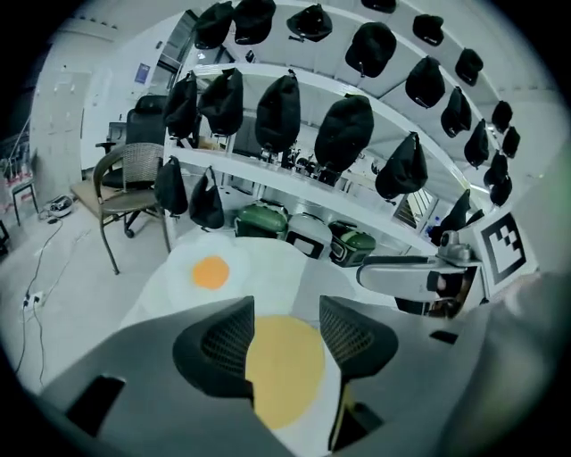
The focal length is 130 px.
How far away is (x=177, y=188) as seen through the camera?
444 mm

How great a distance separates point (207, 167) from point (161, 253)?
627mm

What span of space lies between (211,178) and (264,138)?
241mm

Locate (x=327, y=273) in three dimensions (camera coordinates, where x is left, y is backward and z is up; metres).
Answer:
(-0.188, -0.599, -0.201)

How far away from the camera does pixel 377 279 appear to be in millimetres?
113

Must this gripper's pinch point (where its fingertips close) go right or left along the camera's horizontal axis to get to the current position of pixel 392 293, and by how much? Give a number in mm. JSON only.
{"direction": "right", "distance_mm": 93}

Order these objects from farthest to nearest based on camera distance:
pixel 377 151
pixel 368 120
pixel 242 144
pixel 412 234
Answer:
pixel 242 144
pixel 377 151
pixel 412 234
pixel 368 120

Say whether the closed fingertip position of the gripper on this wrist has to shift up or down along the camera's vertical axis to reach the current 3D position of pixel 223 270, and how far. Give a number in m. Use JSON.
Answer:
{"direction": "down", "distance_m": 0.094}

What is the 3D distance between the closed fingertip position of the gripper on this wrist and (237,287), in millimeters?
433

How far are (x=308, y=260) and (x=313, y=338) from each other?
1.118ft

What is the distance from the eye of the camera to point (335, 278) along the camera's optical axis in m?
0.583

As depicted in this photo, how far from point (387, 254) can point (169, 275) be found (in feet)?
5.695

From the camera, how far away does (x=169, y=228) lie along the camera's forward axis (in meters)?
0.601

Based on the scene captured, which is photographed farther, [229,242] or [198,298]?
[229,242]

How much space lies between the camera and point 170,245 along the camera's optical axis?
2.159 ft

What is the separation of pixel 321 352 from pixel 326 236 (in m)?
0.573

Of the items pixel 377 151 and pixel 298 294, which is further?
pixel 377 151

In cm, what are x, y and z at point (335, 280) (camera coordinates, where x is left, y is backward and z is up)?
(-21.7, -57.8, -23.0)

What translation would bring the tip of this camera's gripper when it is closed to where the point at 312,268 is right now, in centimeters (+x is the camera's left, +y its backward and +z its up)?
(-10.9, -50.1, -12.3)

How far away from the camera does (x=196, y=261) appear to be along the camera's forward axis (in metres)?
0.429

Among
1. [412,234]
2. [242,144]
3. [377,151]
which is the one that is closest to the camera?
[412,234]

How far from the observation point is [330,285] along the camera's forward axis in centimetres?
56.2

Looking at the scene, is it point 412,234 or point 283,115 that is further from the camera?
point 412,234

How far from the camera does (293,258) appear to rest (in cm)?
61.7

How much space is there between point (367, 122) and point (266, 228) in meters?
0.629

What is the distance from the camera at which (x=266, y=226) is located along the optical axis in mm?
730

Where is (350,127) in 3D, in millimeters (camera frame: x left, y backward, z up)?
(-168, -292, 278)
